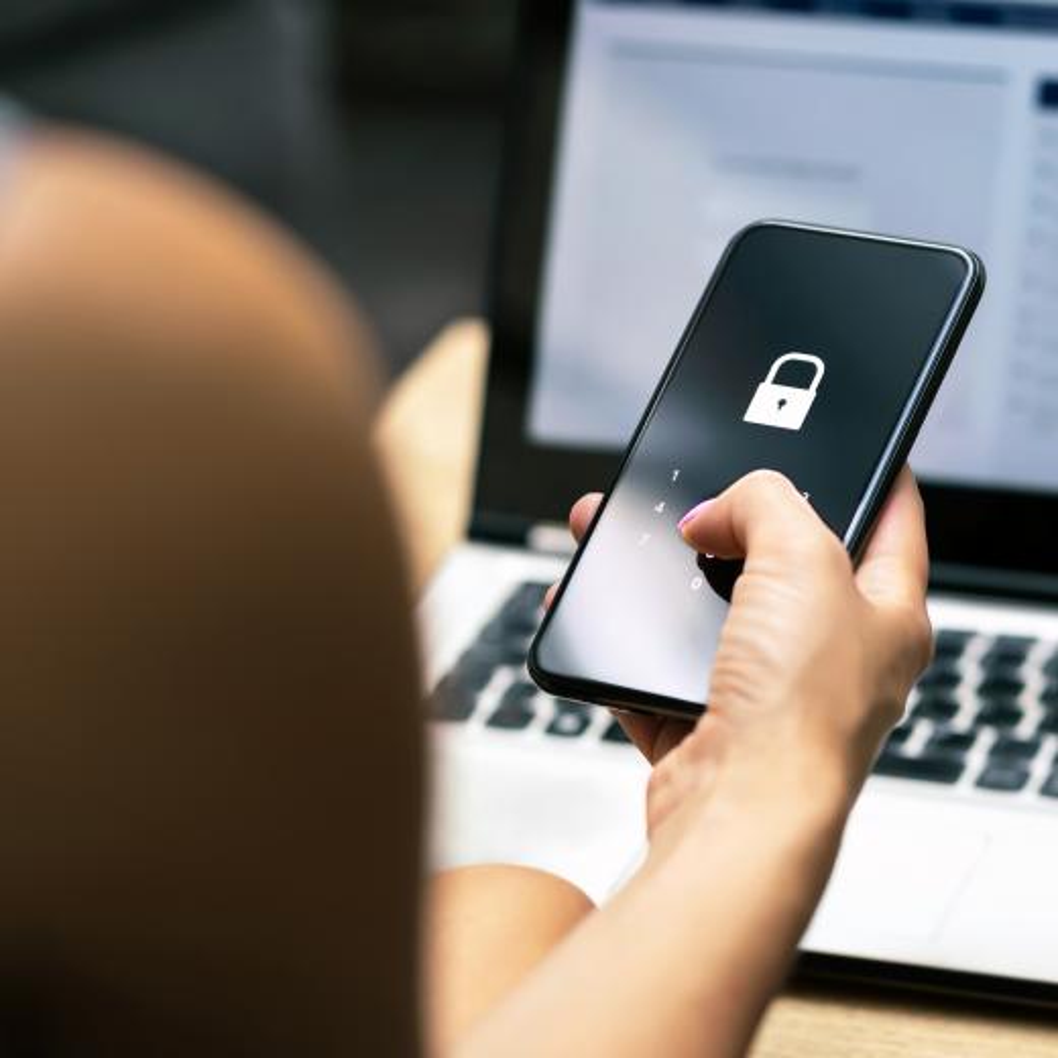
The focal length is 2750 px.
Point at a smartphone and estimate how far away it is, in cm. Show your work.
Position in the image: (741, 409)
Edge pixels: (562, 694), (908, 243)
Size in pixels = √((908 − 562)² + (694 − 243)²) = 568 px
True size ≈ 14.8 cm
Distance = focal length × true size ÷ size in pixels = 2750 × 14.8 ÷ 568 = 71.7 cm
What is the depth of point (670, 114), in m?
0.930
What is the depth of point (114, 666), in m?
0.420
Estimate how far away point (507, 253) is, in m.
0.949
